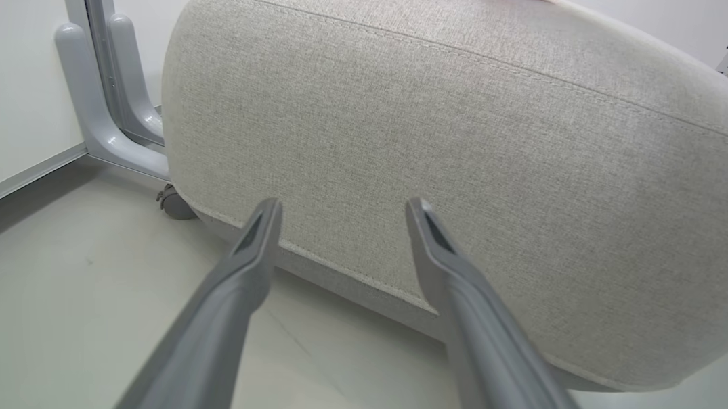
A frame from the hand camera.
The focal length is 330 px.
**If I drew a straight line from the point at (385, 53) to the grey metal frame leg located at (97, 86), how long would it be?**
~455 mm

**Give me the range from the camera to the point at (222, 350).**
~65 mm

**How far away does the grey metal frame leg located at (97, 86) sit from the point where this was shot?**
~441 mm

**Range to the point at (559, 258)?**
~240 mm

